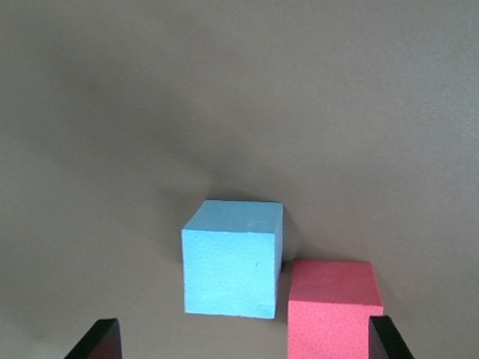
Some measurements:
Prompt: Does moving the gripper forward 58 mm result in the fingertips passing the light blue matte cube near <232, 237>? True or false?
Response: false

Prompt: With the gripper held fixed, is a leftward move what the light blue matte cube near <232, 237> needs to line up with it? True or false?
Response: false

